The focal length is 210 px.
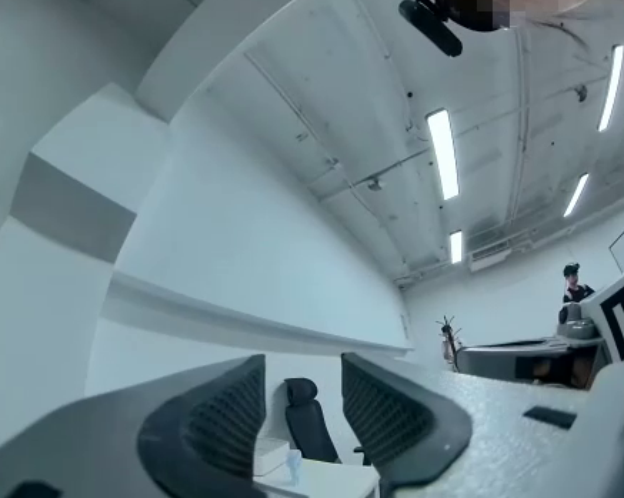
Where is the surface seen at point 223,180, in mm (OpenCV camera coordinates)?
(-566, -443, 1296)

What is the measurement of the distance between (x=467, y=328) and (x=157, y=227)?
592.2 centimetres

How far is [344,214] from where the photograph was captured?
298.5cm

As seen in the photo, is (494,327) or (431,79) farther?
(494,327)

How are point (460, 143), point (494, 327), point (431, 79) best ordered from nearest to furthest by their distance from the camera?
point (431, 79), point (460, 143), point (494, 327)

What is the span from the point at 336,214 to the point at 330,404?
2.277 m

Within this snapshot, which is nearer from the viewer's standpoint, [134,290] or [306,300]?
[134,290]

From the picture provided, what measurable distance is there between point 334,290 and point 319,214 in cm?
91.6

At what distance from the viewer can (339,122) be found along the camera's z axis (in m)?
2.045

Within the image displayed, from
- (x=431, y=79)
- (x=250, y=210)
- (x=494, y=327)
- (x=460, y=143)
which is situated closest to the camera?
(x=250, y=210)

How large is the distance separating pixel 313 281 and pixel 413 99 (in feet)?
7.255

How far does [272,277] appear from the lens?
1362 millimetres

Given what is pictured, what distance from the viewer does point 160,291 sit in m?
0.778

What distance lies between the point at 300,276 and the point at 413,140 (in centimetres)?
199.7

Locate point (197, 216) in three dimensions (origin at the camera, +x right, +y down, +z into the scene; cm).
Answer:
(-58.4, -17.0, 102.3)

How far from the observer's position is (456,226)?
157.26 inches

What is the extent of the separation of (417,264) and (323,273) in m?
3.808

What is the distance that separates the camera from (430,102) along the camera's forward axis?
6.531 ft

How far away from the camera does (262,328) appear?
4.351 ft

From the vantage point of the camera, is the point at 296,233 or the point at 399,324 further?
the point at 399,324

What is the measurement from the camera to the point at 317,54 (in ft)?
4.912

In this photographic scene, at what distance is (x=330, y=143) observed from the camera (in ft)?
7.377

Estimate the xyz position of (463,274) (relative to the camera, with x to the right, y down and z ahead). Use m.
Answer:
(3.874, 0.650, 4.916)
